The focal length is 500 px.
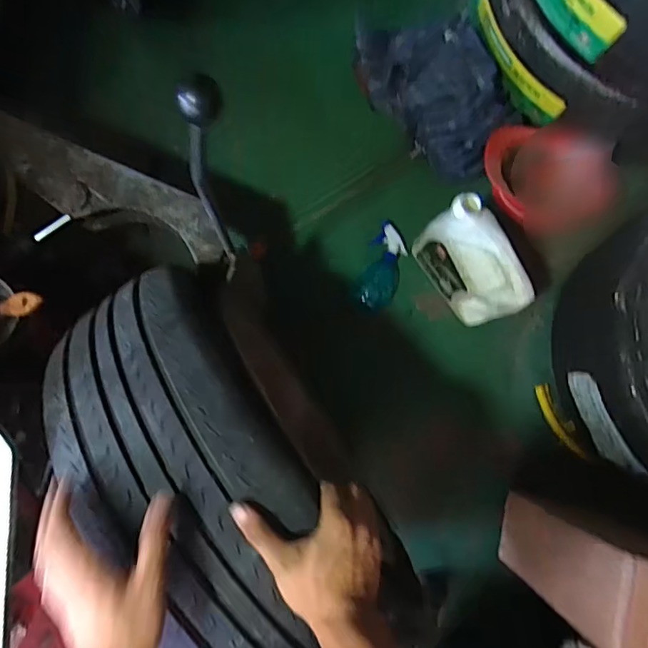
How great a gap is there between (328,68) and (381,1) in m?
0.171

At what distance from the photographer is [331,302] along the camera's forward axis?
3.708 feet

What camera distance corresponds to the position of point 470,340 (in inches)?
43.69

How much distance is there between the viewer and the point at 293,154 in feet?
3.828

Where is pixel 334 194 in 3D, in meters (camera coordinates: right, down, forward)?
(0.023, -0.292, 1.131)

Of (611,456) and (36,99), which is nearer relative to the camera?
(611,456)

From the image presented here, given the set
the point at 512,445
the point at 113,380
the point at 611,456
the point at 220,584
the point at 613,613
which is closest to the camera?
the point at 220,584

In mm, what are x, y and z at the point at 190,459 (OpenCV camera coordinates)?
(-127, 129, 475)

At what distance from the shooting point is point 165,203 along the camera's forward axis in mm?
810

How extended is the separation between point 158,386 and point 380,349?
67.7cm

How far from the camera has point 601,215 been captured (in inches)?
38.23

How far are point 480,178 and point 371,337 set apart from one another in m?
0.411

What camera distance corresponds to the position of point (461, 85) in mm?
990

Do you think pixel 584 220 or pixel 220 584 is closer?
pixel 220 584

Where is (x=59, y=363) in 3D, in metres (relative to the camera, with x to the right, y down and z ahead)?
(-0.310, 0.046, 0.587)

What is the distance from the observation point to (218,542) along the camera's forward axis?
1.525ft

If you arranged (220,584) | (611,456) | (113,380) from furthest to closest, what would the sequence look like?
(611,456) → (113,380) → (220,584)

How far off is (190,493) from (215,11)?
41.25 inches

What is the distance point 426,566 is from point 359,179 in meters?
0.855

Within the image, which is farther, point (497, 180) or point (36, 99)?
point (36, 99)

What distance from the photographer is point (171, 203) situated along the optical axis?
2.661 ft

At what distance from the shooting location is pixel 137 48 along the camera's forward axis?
3.531ft

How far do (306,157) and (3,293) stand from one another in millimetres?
704
